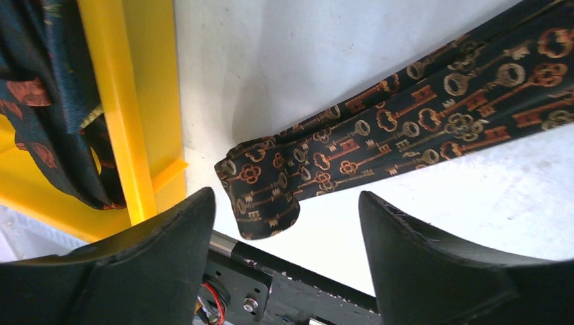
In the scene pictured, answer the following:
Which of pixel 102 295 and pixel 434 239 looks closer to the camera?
pixel 102 295

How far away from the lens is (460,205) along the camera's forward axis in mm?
171

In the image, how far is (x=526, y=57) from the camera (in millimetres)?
120

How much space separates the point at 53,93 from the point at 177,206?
10.3 cm

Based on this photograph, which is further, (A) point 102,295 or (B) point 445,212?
(B) point 445,212

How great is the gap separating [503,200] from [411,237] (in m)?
0.112

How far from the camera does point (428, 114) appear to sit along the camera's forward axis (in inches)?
5.53

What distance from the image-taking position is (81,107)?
123mm

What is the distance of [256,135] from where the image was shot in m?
0.195

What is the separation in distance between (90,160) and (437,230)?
0.196 m

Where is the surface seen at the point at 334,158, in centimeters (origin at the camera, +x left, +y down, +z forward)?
(-2.7, -0.3, 17.0)

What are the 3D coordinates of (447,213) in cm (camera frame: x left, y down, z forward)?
(-9.7, 3.1, 17.6)

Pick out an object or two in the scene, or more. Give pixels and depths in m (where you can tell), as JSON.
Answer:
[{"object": "tie", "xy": [420, 128]}, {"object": "bin", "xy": [125, 101], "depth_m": 0.137}]

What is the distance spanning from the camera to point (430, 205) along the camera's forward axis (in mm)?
178

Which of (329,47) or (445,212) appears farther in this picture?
(445,212)

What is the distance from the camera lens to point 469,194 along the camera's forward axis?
166 mm

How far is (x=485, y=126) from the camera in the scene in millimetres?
138

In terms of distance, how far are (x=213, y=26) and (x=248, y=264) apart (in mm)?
198
